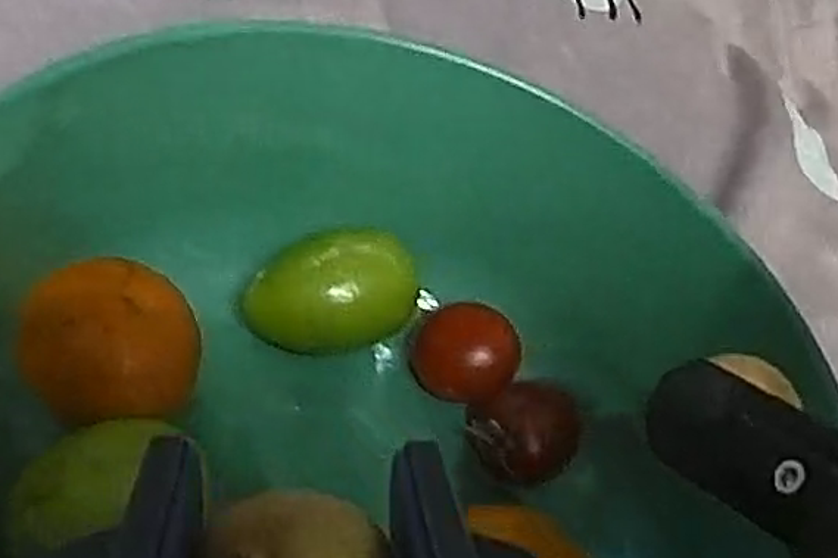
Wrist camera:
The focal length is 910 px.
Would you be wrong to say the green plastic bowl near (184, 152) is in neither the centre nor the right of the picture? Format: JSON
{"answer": "no"}
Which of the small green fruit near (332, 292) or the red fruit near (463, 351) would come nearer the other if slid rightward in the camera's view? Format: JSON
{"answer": "the small green fruit"}
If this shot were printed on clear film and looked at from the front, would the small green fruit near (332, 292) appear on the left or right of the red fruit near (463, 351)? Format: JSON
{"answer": "left"}
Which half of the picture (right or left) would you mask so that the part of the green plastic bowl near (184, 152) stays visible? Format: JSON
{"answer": "right"}
